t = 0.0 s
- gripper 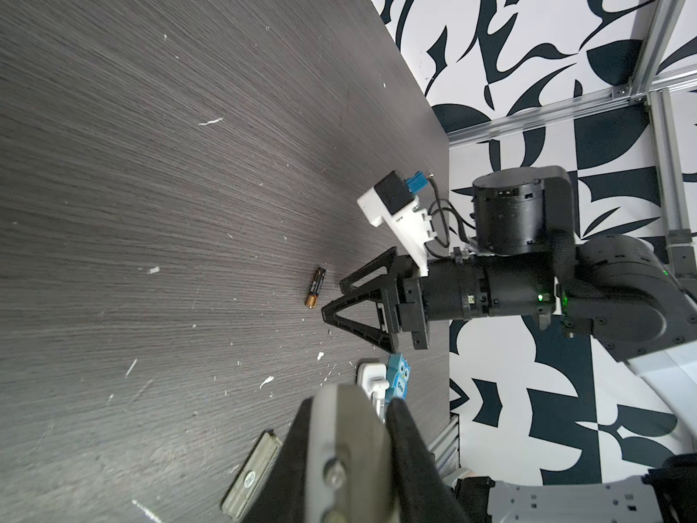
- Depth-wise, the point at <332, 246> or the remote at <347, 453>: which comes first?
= remote at <347, 453>
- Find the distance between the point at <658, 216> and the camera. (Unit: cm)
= 61.0
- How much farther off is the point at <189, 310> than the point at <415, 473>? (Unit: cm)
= 15.3
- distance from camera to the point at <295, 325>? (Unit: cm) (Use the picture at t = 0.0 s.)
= 30.4
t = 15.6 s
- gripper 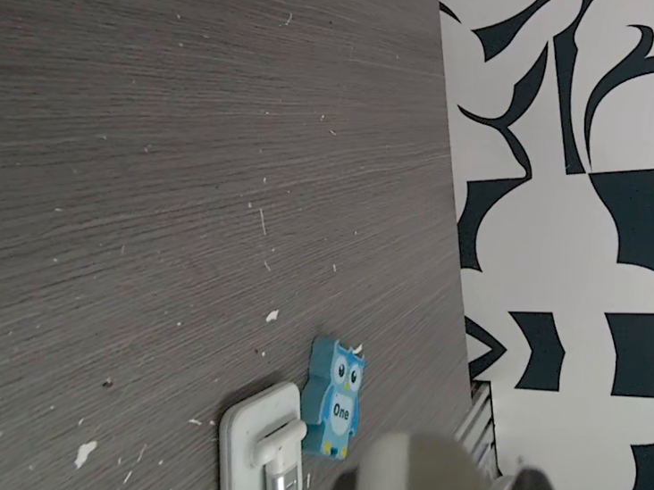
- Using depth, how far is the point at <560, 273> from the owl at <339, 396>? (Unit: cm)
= 41.3
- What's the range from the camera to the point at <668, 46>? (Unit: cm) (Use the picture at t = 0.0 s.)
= 54.8
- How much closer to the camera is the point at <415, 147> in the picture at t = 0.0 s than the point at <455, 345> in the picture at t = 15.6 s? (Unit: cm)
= 10.3
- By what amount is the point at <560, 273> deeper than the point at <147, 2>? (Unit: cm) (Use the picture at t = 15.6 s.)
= 41.7
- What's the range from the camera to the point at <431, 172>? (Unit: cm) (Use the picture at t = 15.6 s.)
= 65.6
